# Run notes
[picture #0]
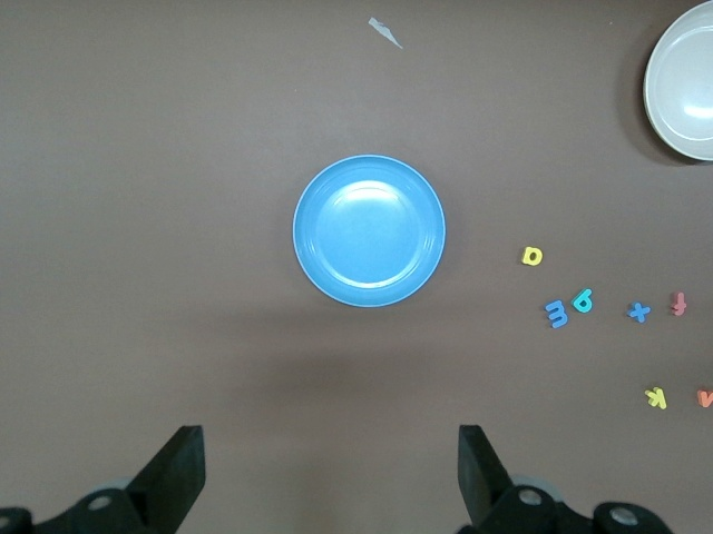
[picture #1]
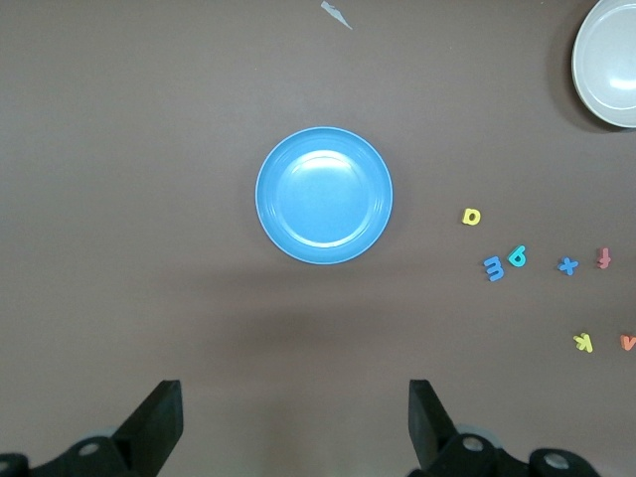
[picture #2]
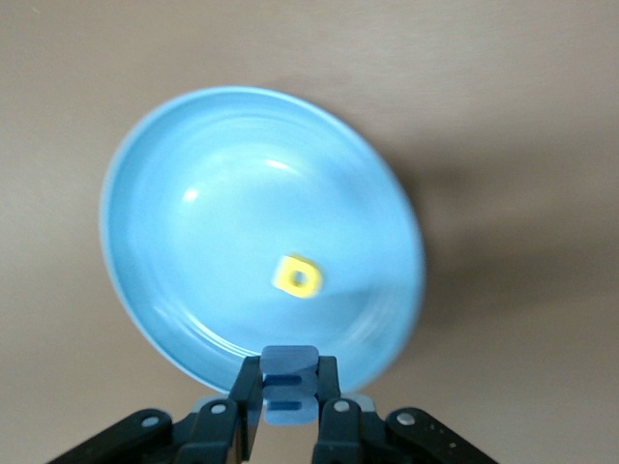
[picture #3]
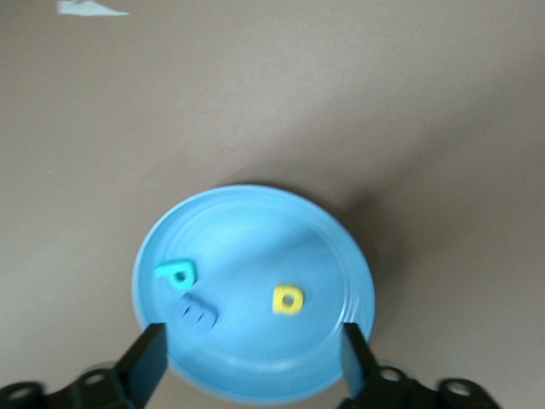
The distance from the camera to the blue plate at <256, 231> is 269 mm.
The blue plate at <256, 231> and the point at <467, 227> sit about 167 mm from each other.
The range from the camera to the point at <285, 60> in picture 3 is 241 mm.
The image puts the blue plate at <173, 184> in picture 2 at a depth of 230 mm.
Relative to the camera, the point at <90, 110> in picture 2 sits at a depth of 238 mm.
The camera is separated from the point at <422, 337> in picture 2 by 229 mm.
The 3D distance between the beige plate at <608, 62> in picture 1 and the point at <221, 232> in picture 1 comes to 617 mm.
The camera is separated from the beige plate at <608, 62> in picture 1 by 552 mm.
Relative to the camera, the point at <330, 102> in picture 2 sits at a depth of 201 mm.
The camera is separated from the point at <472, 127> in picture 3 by 240 mm.
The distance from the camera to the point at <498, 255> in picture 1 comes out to 602 mm.
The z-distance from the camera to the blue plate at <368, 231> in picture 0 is 576 mm.
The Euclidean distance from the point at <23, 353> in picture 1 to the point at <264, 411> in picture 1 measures 388 mm.
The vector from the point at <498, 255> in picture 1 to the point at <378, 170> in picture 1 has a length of 237 mm.
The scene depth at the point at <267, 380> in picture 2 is 144 mm.
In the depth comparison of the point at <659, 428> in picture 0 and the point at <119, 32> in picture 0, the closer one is the point at <119, 32> in picture 0.
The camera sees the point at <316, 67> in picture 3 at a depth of 240 mm.
